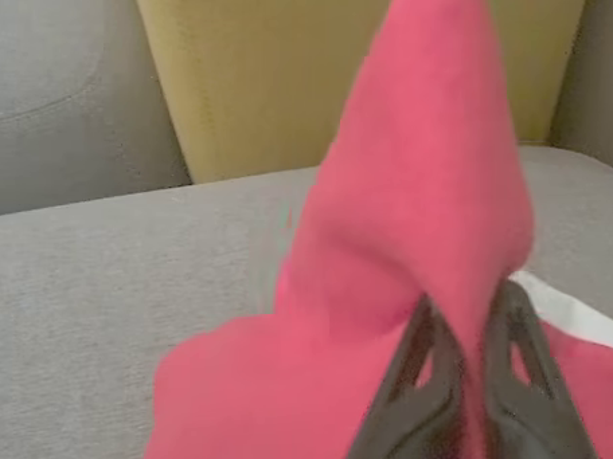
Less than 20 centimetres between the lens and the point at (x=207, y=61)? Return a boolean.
false
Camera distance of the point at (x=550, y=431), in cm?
about 6.9 centimetres
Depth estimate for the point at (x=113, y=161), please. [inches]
about 21.5 inches
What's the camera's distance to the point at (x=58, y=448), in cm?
about 28.4 centimetres
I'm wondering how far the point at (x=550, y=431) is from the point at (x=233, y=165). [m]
about 0.458 metres
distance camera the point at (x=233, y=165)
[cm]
about 51.5 centimetres
